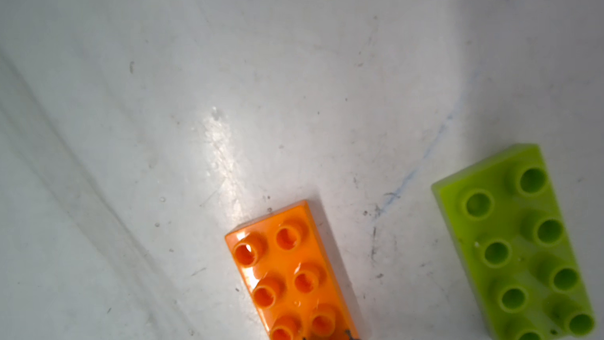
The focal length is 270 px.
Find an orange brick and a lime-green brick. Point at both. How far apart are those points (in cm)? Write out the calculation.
Orange brick: pixel (276, 248), depth: about 9.4 cm
Lime-green brick: pixel (497, 200), depth: about 8.4 cm
Difference in the image plane: about 7.4 cm
Depth difference = 9.4 - 8.4 = 1.0 cm
Total distance = sqrt(difference in the image plane^2 + depth difference^2) = sqrt(7.4^2 + 1.0^2) = 7.5 cm
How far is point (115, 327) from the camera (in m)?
0.12
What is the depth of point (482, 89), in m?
0.09
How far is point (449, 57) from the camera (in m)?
0.09
